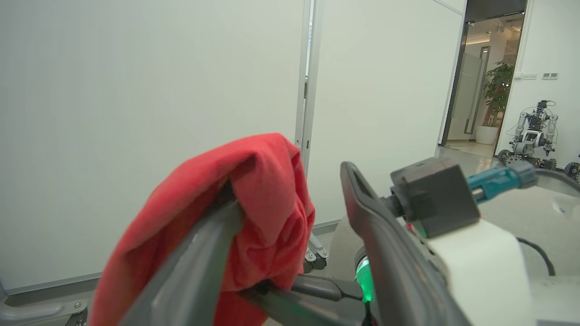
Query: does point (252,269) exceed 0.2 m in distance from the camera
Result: Nope
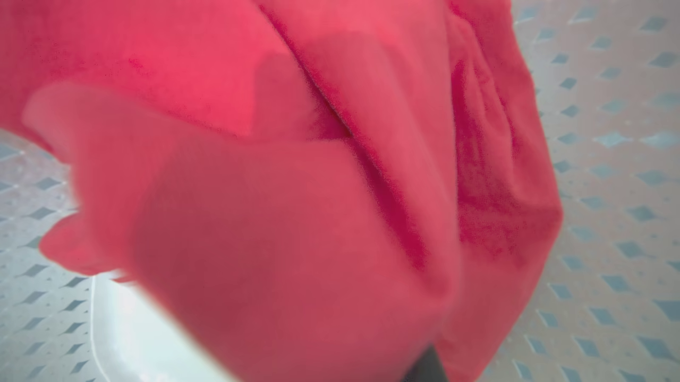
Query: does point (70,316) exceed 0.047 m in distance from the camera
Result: Yep
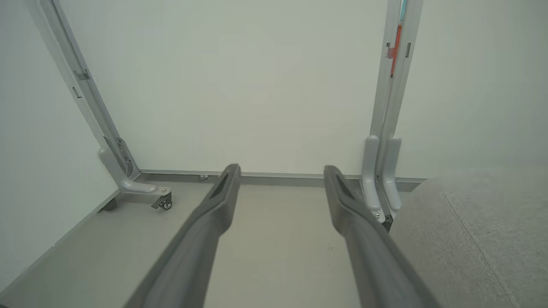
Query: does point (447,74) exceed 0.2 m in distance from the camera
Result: Yep
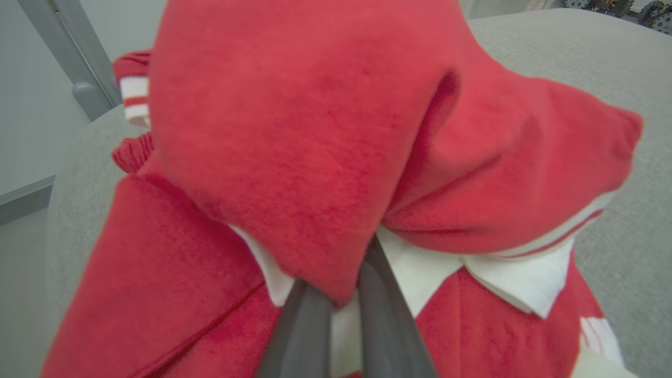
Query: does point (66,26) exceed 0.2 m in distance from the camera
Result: Yep
